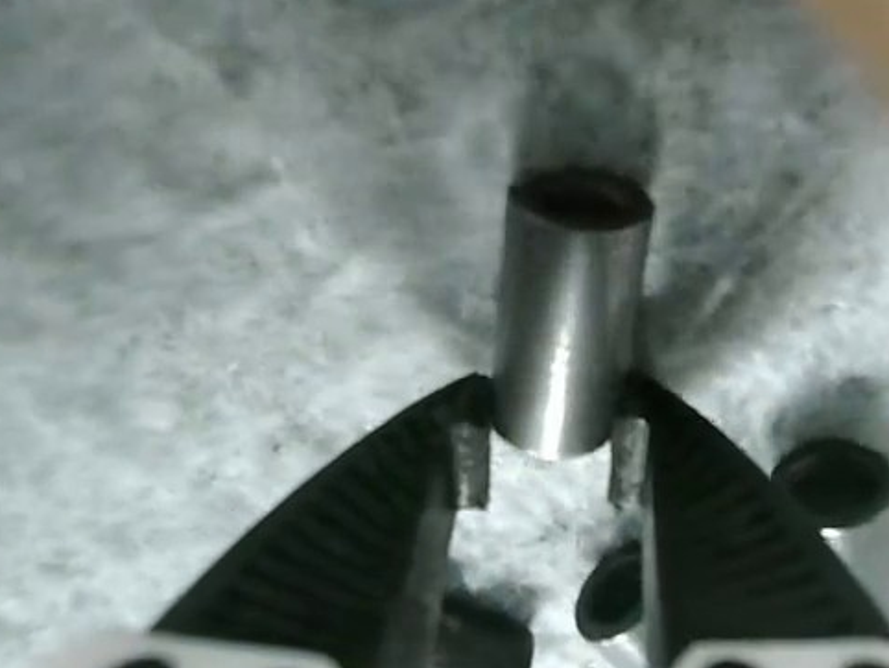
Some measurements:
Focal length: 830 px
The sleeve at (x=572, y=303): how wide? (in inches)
around 0.7 in
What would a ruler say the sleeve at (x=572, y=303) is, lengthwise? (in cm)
around 3.8 cm
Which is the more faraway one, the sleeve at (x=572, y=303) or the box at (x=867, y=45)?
the sleeve
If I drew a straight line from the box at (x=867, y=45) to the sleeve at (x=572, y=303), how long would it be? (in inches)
around 2.1 in
